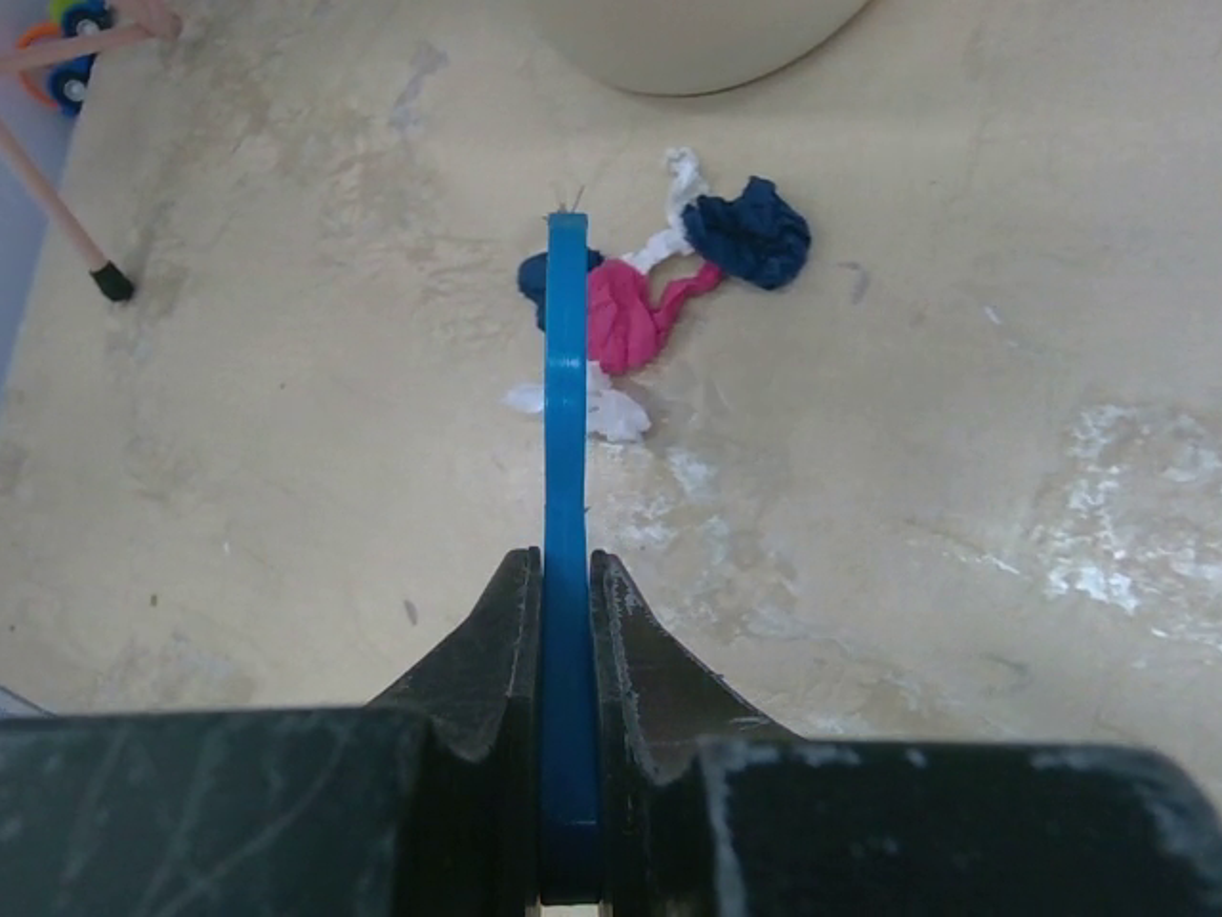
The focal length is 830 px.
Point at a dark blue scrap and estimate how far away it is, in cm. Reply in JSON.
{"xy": [749, 230], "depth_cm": 36.2}
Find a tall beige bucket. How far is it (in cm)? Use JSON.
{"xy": [653, 46], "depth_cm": 41.2}
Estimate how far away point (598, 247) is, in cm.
41.7
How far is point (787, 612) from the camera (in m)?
0.35
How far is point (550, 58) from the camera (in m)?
0.45
